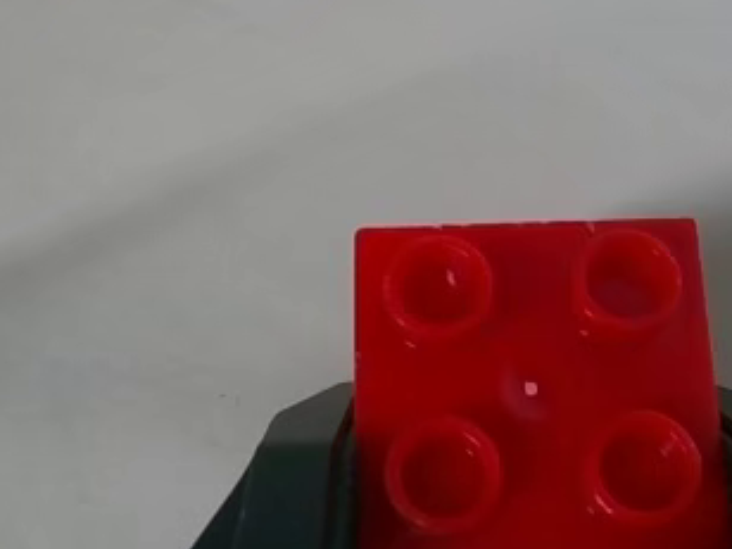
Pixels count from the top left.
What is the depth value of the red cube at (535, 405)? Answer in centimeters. Estimated at 7.7 cm.
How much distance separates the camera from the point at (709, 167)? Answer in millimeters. It's 115 mm away.
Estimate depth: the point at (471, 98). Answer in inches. About 4.8 in.
